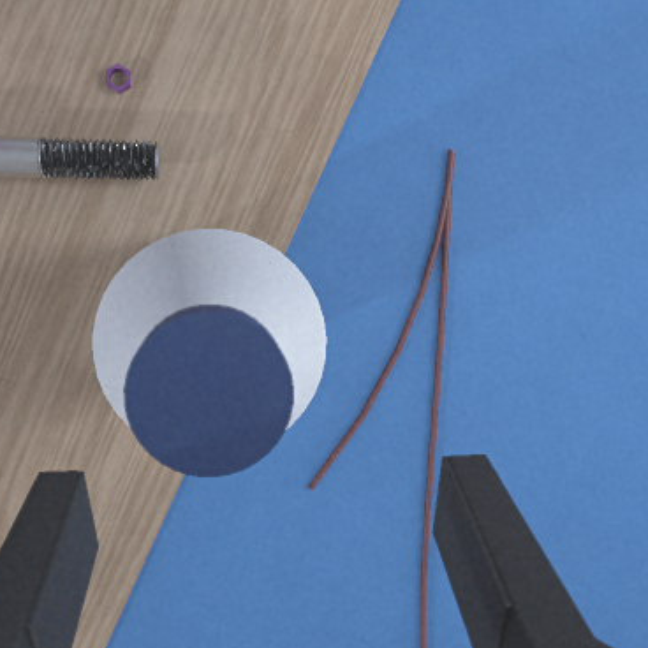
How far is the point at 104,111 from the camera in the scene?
261 mm

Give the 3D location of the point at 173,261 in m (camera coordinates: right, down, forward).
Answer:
(-0.035, -0.014, 0.147)

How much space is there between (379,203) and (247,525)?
159 millimetres

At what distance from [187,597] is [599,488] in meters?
0.205

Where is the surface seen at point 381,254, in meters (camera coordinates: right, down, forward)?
(0.025, -0.031, 0.291)

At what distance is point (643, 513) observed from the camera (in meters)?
0.331

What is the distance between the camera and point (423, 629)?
1.039 feet

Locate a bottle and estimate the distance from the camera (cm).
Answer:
[208,358], 11.2 cm

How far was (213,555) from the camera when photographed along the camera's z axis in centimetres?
29.7

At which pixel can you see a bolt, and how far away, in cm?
(20, 157), 23.9 cm

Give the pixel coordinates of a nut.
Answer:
(118, 69)

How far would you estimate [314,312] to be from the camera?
161 mm

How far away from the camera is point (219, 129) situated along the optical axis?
270 millimetres

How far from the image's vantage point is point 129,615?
0.966 feet

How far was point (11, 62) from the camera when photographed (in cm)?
25.3
